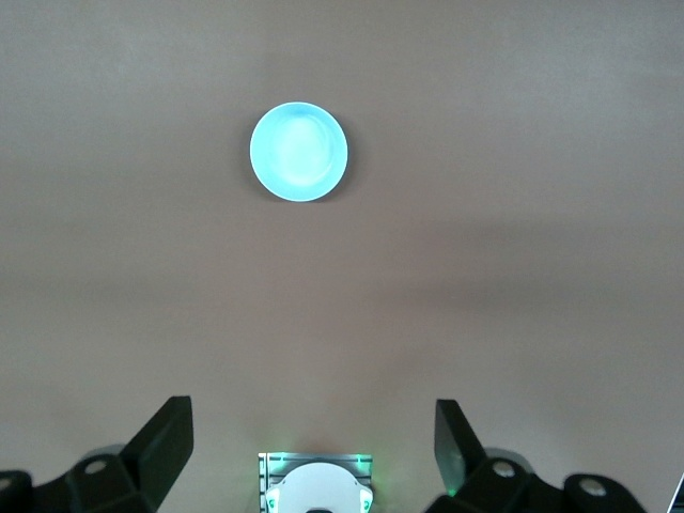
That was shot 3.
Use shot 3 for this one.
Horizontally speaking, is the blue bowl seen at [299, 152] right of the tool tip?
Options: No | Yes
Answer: No
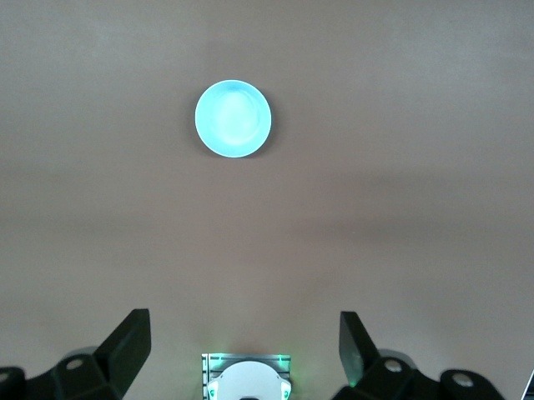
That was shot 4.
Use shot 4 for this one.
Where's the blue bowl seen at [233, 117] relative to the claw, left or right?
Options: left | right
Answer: left
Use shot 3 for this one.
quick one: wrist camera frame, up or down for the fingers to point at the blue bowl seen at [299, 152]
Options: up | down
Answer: up
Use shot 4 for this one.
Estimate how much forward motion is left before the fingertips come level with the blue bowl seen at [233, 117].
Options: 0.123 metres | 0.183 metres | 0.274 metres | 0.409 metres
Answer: 0.409 metres
